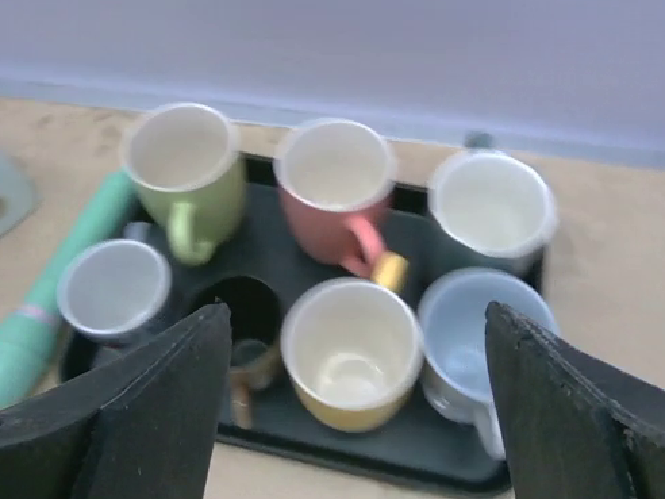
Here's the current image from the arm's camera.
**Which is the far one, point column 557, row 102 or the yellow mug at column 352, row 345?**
Point column 557, row 102.

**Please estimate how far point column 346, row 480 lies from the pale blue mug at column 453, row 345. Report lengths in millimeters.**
Approximately 119 mm.

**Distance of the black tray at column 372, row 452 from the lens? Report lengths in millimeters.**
Approximately 412 mm.

